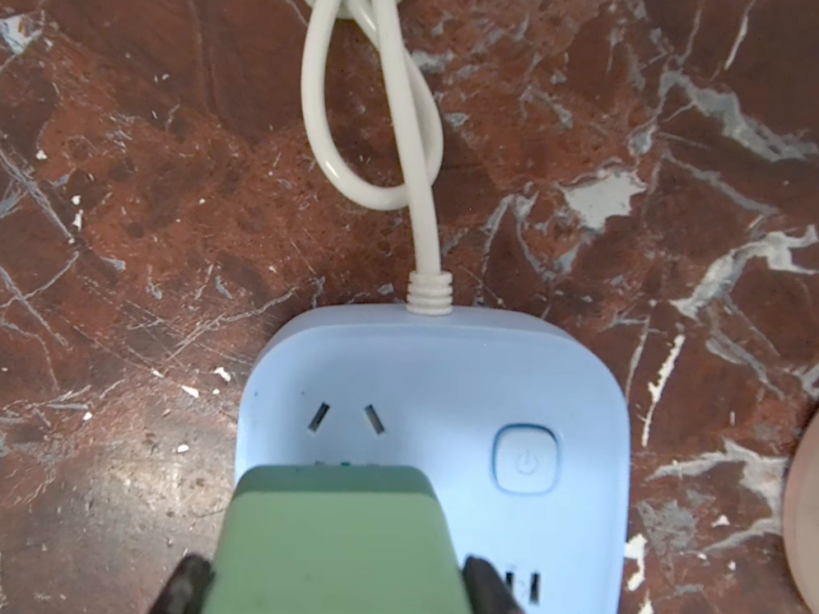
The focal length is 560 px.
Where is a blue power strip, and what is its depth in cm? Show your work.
Location: (431, 419)
Endpoints: (280, 329), (622, 544)
Size in pixels = √((622 − 280)² + (544 − 329)²) = 404 px
Actual size ≈ 9.8 cm
Distance from the camera = focal length × actual size / size in pixels = 560 × 9.8 / 404 = 13.6 cm
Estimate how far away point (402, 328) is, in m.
0.14
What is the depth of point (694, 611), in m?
0.17
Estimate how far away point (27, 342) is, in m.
0.17
